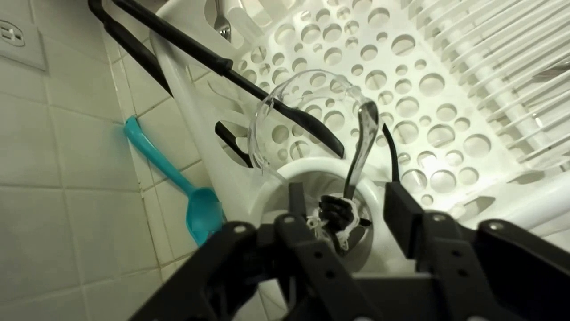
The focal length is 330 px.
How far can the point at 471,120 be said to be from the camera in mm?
315

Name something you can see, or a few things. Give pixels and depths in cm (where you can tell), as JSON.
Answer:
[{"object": "black long-handled utensil", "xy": [205, 57], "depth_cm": 32.4}, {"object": "teal spoon", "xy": [204, 211], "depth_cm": 42.1}, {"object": "metal handle", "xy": [366, 129], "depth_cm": 18.7}, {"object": "spoon holder", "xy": [376, 195], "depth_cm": 25.3}, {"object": "clear curved strip", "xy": [262, 116]}]

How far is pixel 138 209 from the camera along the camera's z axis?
46.1cm

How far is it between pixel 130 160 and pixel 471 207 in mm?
439

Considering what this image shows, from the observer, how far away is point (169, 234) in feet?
1.48

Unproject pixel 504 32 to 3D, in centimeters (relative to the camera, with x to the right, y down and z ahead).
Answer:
(20.8, -12.5, 31.3)

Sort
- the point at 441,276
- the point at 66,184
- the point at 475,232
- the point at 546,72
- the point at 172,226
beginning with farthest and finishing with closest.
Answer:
the point at 172,226, the point at 66,184, the point at 546,72, the point at 475,232, the point at 441,276

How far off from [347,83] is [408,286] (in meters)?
0.30

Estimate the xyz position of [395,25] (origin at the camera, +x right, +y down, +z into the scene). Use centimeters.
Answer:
(11.8, -14.9, 35.4)

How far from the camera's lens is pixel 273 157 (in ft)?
1.29

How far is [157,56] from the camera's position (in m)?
0.34

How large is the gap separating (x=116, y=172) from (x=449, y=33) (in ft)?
1.44

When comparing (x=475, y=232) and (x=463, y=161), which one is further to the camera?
(x=463, y=161)

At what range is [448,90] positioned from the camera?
1.070ft

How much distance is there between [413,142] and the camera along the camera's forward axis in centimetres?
33.4

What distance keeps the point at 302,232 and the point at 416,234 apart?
0.162 feet

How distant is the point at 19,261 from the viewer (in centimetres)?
31.0

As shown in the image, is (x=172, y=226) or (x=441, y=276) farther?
(x=172, y=226)
